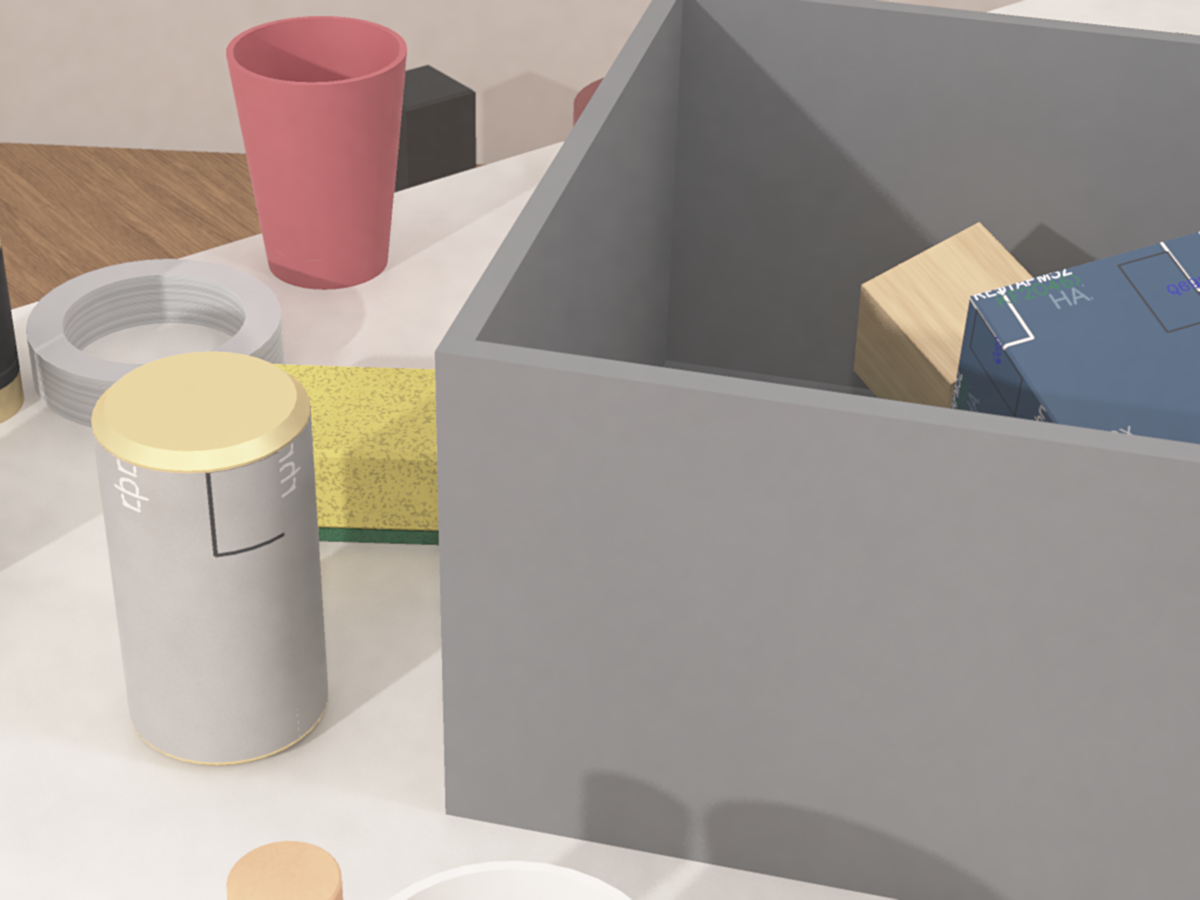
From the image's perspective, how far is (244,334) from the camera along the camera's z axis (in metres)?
0.86

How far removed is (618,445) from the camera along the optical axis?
0.57 m

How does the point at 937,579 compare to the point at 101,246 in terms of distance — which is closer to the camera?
the point at 937,579

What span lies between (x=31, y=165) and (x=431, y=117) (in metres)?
0.87

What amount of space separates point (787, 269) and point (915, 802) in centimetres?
30.4

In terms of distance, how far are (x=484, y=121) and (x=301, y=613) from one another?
2.59 meters

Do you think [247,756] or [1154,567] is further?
[247,756]

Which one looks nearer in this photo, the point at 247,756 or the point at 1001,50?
the point at 247,756

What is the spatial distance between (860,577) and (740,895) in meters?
0.12

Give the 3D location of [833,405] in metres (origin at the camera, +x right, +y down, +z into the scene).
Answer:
(0.062, -0.012, 0.549)

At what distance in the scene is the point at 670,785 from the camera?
0.63m

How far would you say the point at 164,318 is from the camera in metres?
0.92

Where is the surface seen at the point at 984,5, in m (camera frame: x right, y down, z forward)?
(0.562, -0.650, 3.046)

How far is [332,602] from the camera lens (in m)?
0.75

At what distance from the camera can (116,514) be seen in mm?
630

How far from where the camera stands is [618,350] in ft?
2.57

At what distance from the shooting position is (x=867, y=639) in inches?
23.01
